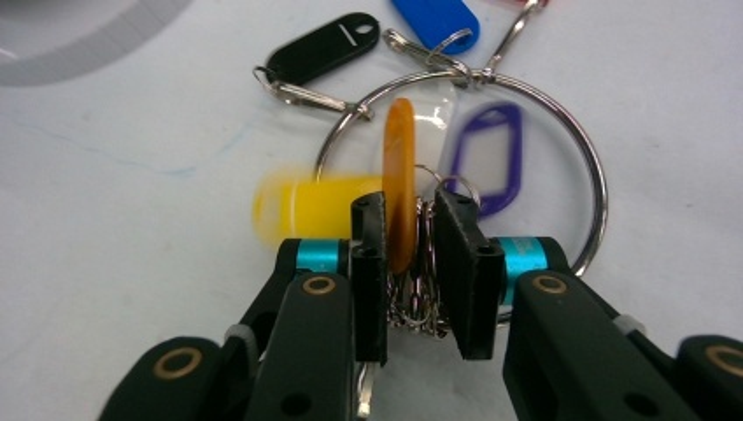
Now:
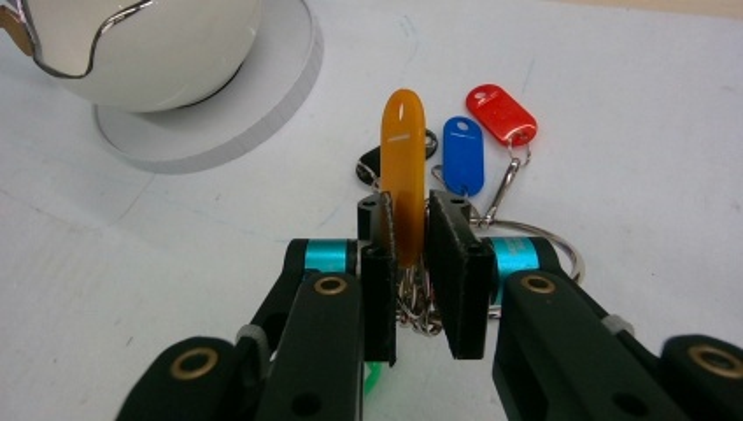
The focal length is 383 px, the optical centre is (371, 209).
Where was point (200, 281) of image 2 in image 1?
[60, 231]
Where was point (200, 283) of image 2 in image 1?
[59, 234]
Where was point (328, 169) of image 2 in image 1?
[237, 72]
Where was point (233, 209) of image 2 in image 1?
[108, 132]
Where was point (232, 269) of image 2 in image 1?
[103, 213]
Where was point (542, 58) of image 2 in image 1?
out of view
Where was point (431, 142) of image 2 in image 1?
[380, 30]
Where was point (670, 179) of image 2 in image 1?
[719, 70]
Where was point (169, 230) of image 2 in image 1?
[20, 163]
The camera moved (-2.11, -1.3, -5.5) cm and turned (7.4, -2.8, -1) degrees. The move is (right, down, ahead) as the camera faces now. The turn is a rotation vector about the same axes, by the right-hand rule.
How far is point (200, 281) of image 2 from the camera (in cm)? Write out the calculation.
Same point in image 1: (60, 231)
Lens distortion: small
With the camera's turn undone = (60, 231) rotated by (-7.4, 2.8, 1) degrees = (85, 274)
Disparity in x = 85 - 200 = -115 px
Pixels from centre = 85 - 371 = -286 px
Depth = (focal length * move right - pixels from centre * move ahead) / disparity = (383 * (-2.11) - (-286) * (-5.5)) / (-115) = (-808.13 - 1573) / (-115) = -2381.13 / (-115) = 20.7 cm
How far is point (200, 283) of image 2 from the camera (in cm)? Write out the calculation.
Same point in image 1: (59, 234)
Lens distortion: small
With the camera's turn undone = (59, 234) rotated by (-7.4, 2.8, 1) degrees = (84, 277)
Disparity in x = 84 - 200 = -116 px
Pixels from centre = 84 - 371 = -287 px
Depth = (focal length * move right - pixels from centre * move ahead) / disparity = (383 * (-2.11) - (-287) * (-5.5)) / (-116) = (-808.13 - 1578.5) / (-116) = -2386.63 / (-116) = 20.6 cm
